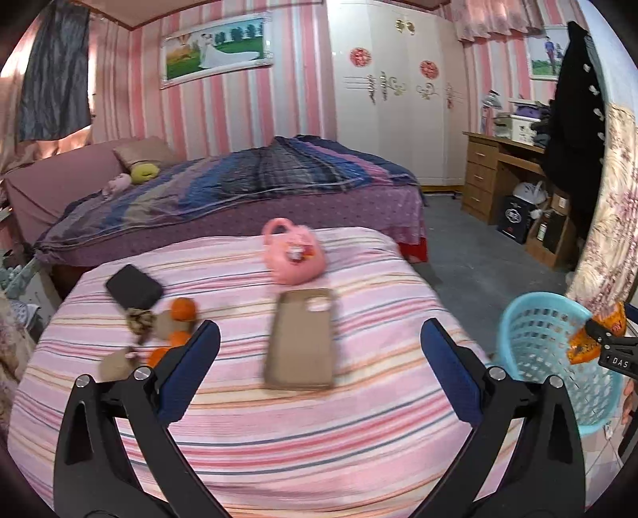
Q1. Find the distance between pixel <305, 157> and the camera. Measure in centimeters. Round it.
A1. 128 cm

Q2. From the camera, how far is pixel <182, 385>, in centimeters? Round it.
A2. 7 cm

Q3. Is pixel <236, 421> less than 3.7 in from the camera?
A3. No

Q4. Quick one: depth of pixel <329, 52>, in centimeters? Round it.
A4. 177 cm

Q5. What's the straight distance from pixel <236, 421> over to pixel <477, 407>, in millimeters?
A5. 208 mm

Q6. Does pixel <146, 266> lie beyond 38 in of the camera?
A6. No

